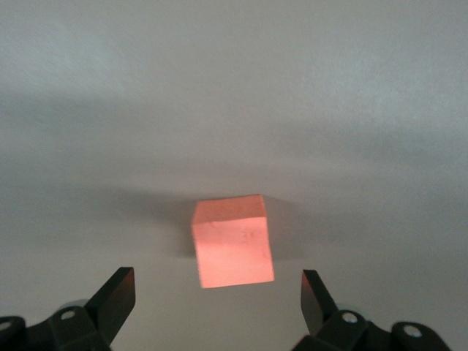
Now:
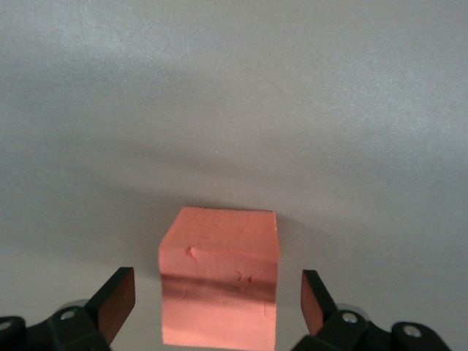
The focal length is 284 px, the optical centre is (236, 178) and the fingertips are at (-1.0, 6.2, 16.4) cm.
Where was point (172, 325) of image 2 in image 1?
[206, 272]
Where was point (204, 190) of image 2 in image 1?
[210, 187]
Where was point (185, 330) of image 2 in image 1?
[215, 275]
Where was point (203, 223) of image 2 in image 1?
[215, 208]
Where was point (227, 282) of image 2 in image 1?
[237, 239]
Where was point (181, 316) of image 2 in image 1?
[212, 266]
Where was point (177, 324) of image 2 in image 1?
[209, 271]
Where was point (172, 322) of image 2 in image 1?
[206, 270]
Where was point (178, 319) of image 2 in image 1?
[209, 268]
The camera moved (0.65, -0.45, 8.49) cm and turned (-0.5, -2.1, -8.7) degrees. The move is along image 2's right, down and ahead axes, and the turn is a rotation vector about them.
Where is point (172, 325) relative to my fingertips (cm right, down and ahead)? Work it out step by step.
In image 1: (206, 272)
Lens distortion: small
With the camera's turn undone = (206, 272) rotated by (0.5, 2.1, 8.7) degrees = (203, 264)
Parallax in y = 264 − 325 = -61 px
Pixels from centre = 264 − 178 = 86 px
Depth = (focal length × move down − pixels from centre × move ahead) ÷ parallax = (284 × (-0.45) − 86 × 8.49) ÷ (-61) = (-127.8 − 730.14) ÷ (-61) = -857.94 ÷ (-61) = 14.1 cm
Right of the camera = (x − centre x) × depth ÷ focal length = (172 − 236) × 14.1 ÷ 284 = -3.2 cm
Down from the camera = (y − centre y) × depth ÷ focal length = (325 − 178) × 14.1 ÷ 284 = 7.3 cm
From the fingertips = (right, down, depth) − fingertips = (-3.2, 7.3, 14.1) − (-1.0, 6.2, 16.4) = (-2.2, 1.1, -2.3) cm
Would the fingertips close on that exact spot? maybe
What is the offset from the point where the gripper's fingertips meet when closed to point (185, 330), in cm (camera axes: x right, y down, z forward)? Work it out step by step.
In image 1: (215, 275)
Lens distortion: small
With the camera's turn undone = (215, 275) rotated by (0.5, 2.1, 8.7) degrees = (211, 268)
Parallax in y = 268 − 330 = -62 px
Pixels from centre = 268 − 178 = 90 px
Depth = (focal length × move down − pixels from centre × move ahead) ÷ parallax = (284 × (-0.45) − 90 × 8.49) ÷ (-62) = (-127.8 − 764.1) ÷ (-62) = -891.9 ÷ (-62) = 14.4 cm
Right of the camera = (x − centre x) × depth ÷ focal length = (185 − 236) × 14.4 ÷ 284 = -2.6 cm
Down from the camera = (y − centre y) × depth ÷ focal length = (330 − 178) × 14.4 ÷ 284 = 7.7 cm
From the fingertips = (right, down, depth) − fingertips = (-2.6, 7.7, 14.4) − (-1.0, 6.2, 16.4) = (-1.6, 1.5, -2.0) cm
Would the fingertips close on that exact spot? maybe
